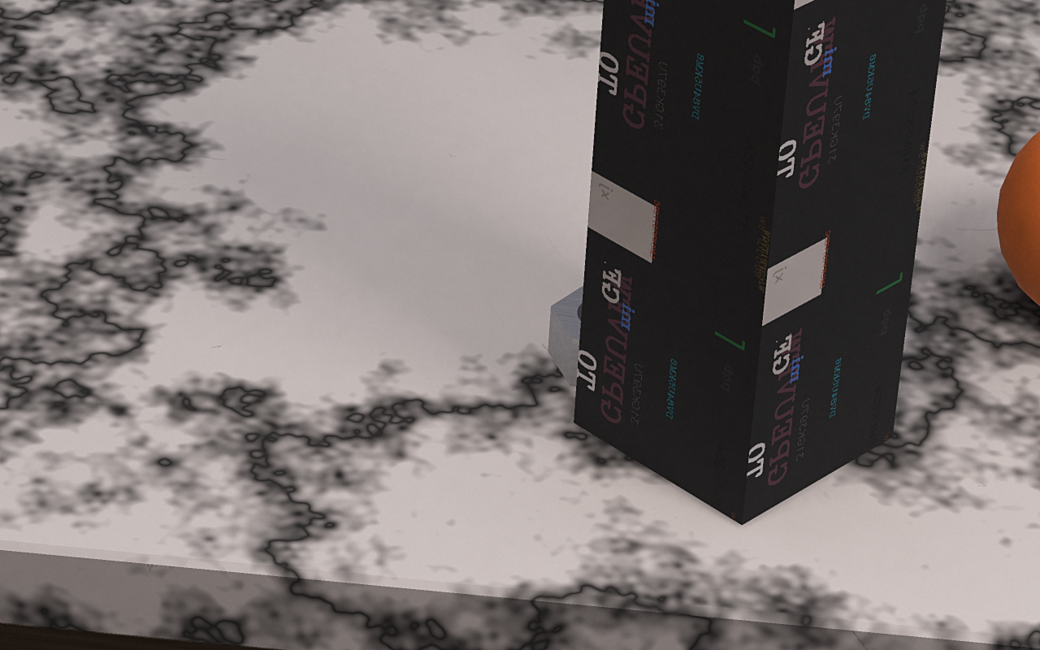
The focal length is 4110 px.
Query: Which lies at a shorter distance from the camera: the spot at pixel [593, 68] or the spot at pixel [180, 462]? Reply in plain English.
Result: The nearer to the camera, of the spot at pixel [593, 68] and the spot at pixel [180, 462], is the spot at pixel [180, 462].
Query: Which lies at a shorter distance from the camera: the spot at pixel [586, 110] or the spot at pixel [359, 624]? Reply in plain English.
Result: The nearer to the camera, of the spot at pixel [586, 110] and the spot at pixel [359, 624], is the spot at pixel [359, 624].
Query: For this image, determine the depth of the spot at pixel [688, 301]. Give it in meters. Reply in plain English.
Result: From the viewpoint of this photo, the spot at pixel [688, 301] is 1.164 meters away.
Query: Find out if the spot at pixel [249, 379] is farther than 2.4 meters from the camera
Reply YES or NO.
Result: NO.
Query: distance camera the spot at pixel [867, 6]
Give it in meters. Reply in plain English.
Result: The z-distance from the camera to the spot at pixel [867, 6] is 1.114 meters.
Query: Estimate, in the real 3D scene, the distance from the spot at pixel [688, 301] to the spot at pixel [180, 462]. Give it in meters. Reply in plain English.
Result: Between the spot at pixel [688, 301] and the spot at pixel [180, 462], the distance is 0.157 meters.
